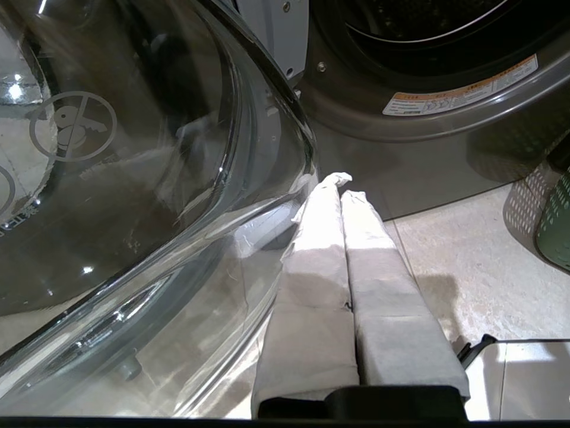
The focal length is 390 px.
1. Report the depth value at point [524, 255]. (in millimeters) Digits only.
778
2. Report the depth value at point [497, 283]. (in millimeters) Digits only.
755
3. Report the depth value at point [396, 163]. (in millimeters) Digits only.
648
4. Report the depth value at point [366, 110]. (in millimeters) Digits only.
543
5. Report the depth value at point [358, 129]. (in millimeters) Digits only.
552
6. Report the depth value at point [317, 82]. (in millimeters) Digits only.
481
